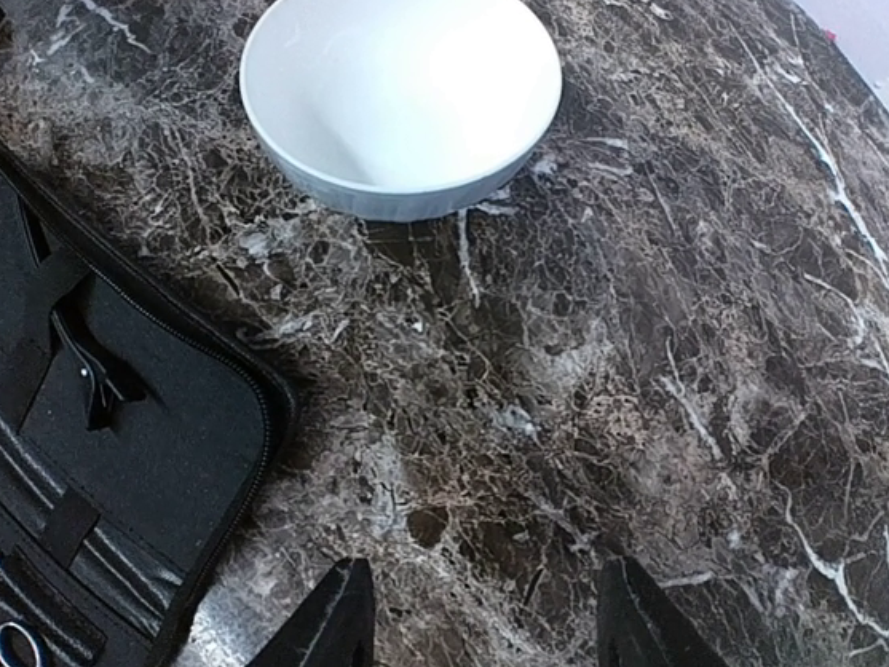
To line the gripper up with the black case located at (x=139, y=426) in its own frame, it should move 12.6 cm left and 2.5 cm down.
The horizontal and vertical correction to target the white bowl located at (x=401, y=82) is 3.9 cm left and 7.9 cm up.
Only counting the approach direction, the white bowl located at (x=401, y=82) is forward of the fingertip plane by 18.8 cm.
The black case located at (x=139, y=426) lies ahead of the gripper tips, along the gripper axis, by 7.1 cm.
